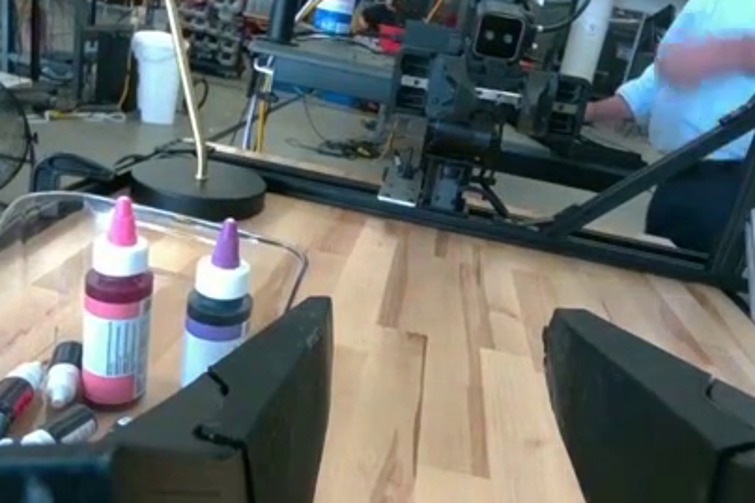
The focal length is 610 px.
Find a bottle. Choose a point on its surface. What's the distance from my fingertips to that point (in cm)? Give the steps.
Where the fingertips would meet: at (446, 327), depth: about 11.0 cm
Bottle: at (116, 311), depth: about 33.2 cm
Forward = object depth - fingertip depth = 33.2 - 11.0 = 22.2 cm
Right of the fingertips: about -16.1 cm
Down from the fingertips: about 3.1 cm
Straight-line distance = sqrt(forward^2 + right^2 + down^2) = sqrt(22.2^2 + (-16.1)^2 + 3.1^2) = 27.6 cm
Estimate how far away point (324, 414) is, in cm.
9.4
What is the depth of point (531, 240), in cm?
77.7
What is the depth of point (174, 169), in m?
0.715
